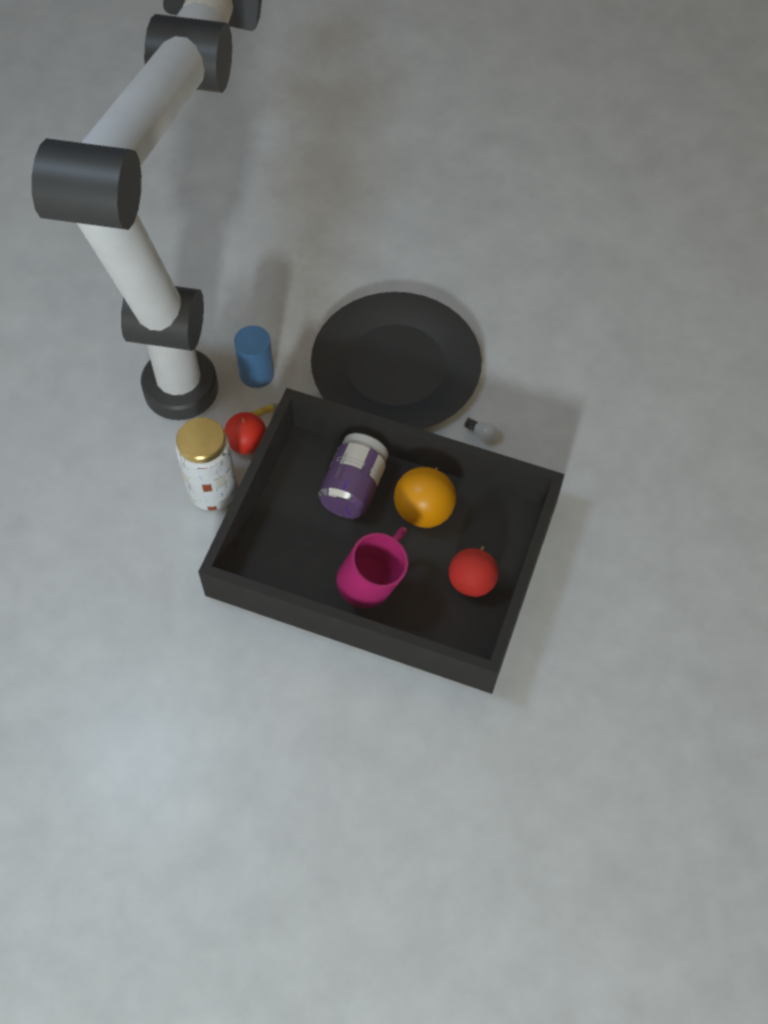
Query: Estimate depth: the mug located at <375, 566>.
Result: 1.63 m
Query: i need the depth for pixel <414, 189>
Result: 1.99 m
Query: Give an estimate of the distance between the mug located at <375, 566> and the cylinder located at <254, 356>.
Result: 0.35 m
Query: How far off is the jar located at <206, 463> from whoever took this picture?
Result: 1.60 m
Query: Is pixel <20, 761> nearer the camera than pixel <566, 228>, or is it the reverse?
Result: pixel <20, 761>
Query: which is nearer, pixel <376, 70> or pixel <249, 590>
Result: pixel <249, 590>
